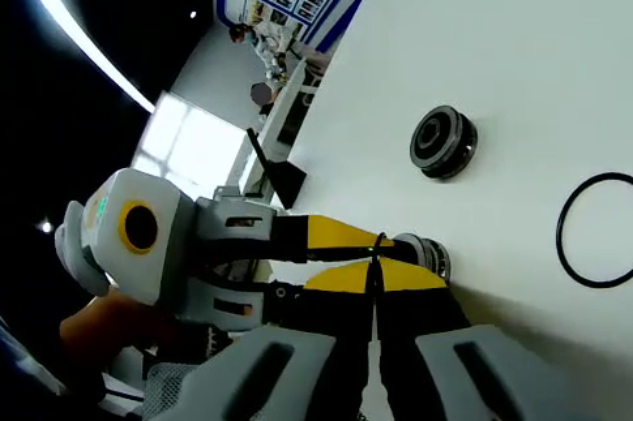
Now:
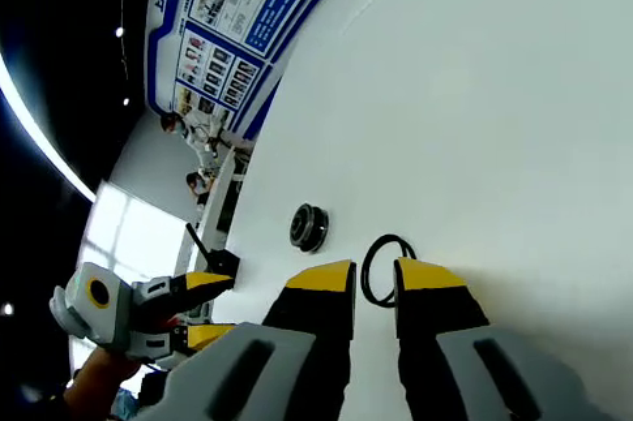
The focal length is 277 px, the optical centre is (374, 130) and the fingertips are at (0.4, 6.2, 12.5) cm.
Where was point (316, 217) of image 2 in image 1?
[464, 130]
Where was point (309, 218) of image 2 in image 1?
[455, 129]
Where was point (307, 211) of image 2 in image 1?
[451, 119]
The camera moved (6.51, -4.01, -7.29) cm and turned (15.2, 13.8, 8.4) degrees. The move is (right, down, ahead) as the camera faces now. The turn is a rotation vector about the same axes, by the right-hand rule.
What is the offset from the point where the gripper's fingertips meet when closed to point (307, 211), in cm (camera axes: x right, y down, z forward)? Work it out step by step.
Match in image 1: (451, 119)
Lens distortion: small
Corrected for the turn = (451, 119) rotated by (-15.2, -13.8, -8.4) degrees = (386, 186)
Shift in x = 386 - 307 = 79 px
Pixels from centre = 386 - 374 = 12 px
Depth = (focal length * move right - pixels from centre * move ahead) / shift = (277 * 6.51 - 12 * (-7.29)) / 79 = (1803.27 - (-87.48)) / 79 = 1890.75 / 79 = 23.9 cm
Right of the camera ~ -6.1 cm
Down from the camera ~ 7.4 cm
From the fingertips = (right, down, depth) - fingertips = (-6.1, 7.4, 23.9) - (0.4, 6.2, 12.5) = (-6.5, 1.2, 11.4) cm
Is that point where the fingertips would close? no
